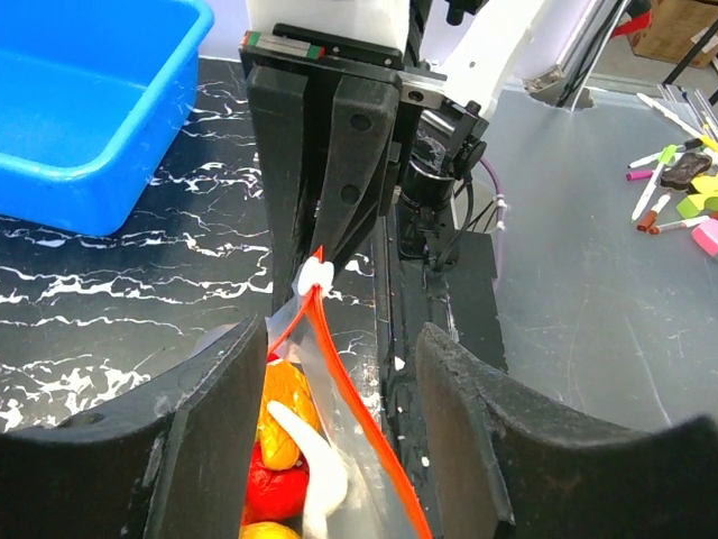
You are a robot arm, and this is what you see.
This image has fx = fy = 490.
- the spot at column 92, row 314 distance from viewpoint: 45.2 centimeters
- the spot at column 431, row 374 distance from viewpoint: 12.5 centimeters
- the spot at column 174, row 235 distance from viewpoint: 51.8 centimeters
